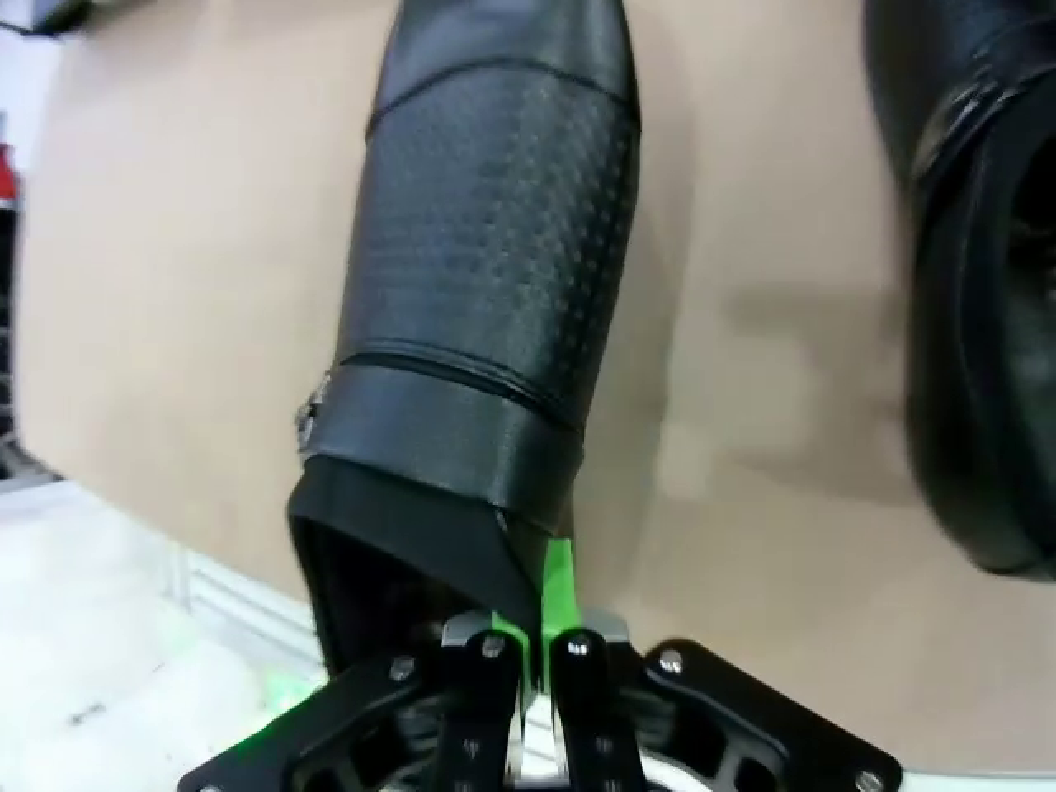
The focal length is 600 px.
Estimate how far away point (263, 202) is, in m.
0.271
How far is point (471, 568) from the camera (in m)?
0.110
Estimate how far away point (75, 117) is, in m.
0.349
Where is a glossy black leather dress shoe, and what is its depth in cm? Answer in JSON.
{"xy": [500, 182], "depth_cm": 12.0}
